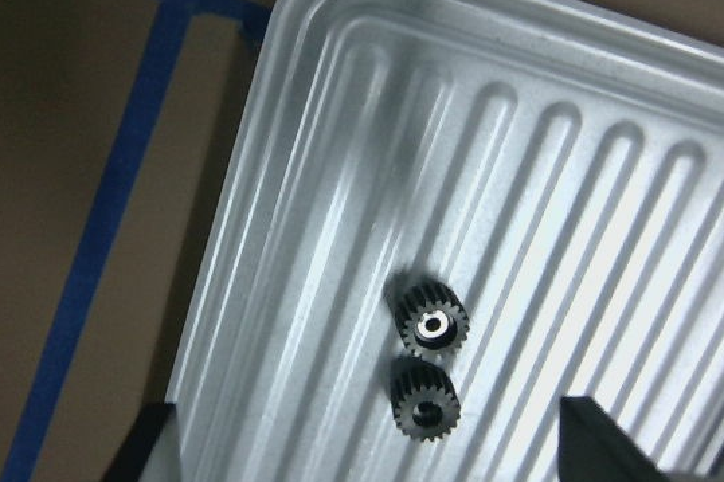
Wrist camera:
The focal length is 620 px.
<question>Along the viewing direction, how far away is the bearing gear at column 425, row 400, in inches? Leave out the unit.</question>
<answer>7.8</answer>
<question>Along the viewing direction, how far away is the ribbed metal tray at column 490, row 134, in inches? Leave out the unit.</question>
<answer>7.4</answer>
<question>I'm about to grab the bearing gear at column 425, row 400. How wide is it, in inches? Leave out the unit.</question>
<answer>0.8</answer>
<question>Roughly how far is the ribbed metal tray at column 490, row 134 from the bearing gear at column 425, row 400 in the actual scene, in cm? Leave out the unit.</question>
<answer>8.6</answer>
